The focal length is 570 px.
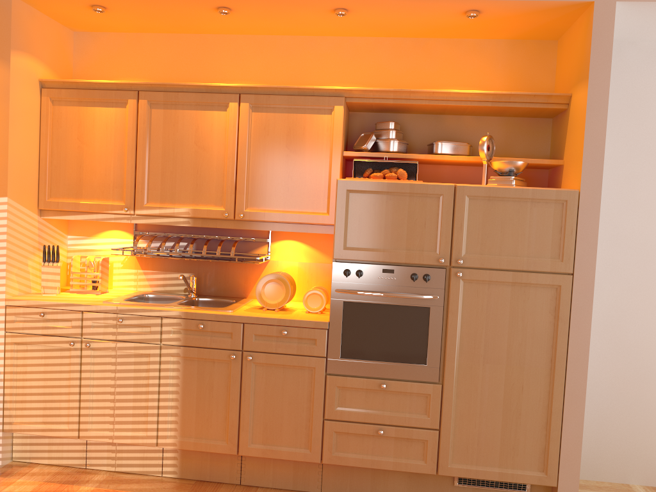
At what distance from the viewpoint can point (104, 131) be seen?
3.32 meters

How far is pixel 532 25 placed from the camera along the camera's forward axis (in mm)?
3099

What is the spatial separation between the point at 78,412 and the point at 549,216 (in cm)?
270

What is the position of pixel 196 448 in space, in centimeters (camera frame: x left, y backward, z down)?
(71, -305, 109)

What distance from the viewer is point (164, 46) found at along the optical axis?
3.59 m

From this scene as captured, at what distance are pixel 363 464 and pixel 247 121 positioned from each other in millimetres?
1968

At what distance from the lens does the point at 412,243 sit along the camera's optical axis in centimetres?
289

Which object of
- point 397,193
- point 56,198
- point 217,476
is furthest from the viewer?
point 56,198

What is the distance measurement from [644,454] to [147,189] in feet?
10.9

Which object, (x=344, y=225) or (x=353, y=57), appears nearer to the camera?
(x=344, y=225)

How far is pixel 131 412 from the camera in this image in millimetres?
3096

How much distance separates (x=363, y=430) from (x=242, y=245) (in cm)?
136

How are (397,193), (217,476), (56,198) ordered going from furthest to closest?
(56,198)
(217,476)
(397,193)

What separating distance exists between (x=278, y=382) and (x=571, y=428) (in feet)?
4.92

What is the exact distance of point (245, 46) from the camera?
3.53 metres

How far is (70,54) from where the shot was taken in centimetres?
362

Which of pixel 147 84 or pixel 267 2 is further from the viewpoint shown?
pixel 147 84

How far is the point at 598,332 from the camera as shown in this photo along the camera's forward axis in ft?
11.1

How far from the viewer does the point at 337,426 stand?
296 cm

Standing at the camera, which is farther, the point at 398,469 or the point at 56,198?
the point at 56,198

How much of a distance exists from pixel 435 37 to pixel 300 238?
57.4 inches

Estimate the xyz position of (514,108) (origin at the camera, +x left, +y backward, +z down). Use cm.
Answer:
(-103, -312, -75)

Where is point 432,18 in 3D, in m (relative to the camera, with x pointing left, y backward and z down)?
(-0.57, -3.07, -1.23)
